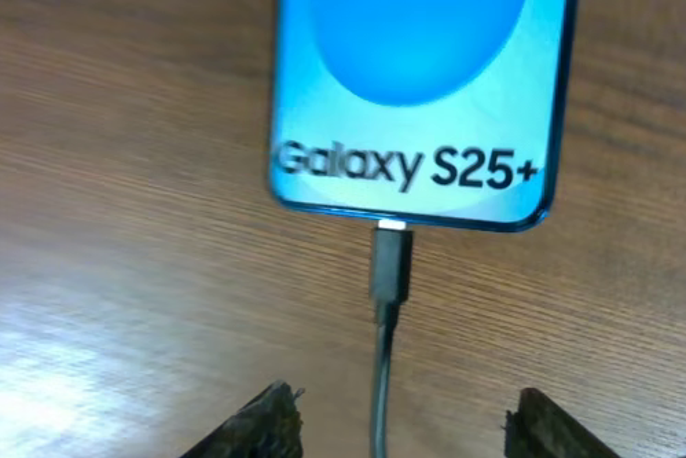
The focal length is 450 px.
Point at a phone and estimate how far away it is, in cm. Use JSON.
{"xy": [419, 88], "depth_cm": 10.4}
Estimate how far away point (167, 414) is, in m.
0.20
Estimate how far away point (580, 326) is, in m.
0.18
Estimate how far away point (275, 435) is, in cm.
8.1
